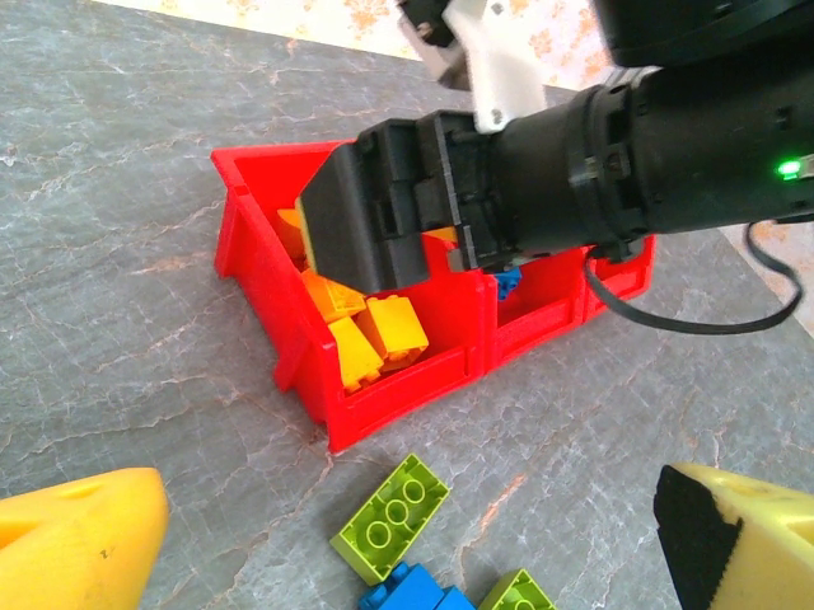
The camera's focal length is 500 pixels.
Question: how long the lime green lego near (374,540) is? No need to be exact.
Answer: My estimate is 7 centimetres.

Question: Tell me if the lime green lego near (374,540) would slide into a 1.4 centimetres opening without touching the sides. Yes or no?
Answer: no

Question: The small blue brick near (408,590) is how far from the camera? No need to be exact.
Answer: 24 centimetres.

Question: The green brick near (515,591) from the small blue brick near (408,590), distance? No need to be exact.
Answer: approx 7 centimetres

